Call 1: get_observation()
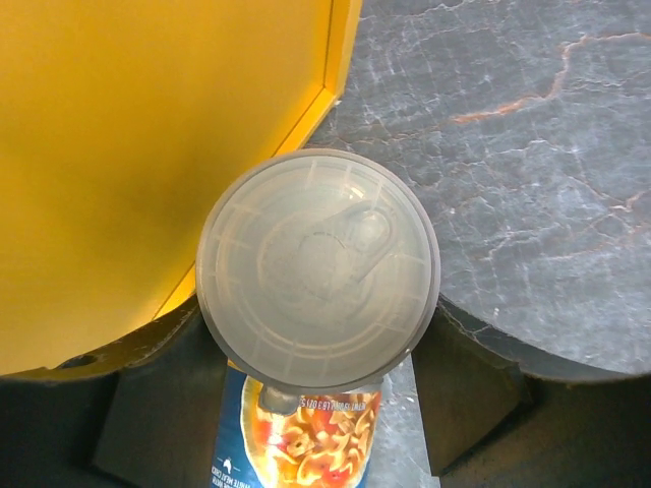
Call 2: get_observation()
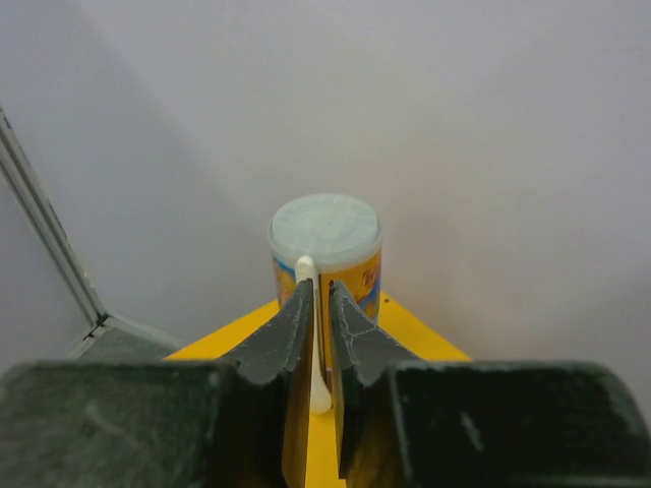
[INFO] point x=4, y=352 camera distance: 71 centimeters
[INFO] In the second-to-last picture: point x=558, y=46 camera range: 29 centimeters
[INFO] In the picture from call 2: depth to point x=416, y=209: 40 centimeters
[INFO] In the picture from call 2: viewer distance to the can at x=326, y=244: 21 centimeters
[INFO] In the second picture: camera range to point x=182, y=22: 40 centimeters
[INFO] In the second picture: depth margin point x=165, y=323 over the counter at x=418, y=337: 43 centimeters
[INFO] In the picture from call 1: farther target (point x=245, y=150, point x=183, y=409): Point x=245, y=150
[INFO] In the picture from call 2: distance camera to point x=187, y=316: 72 centimeters
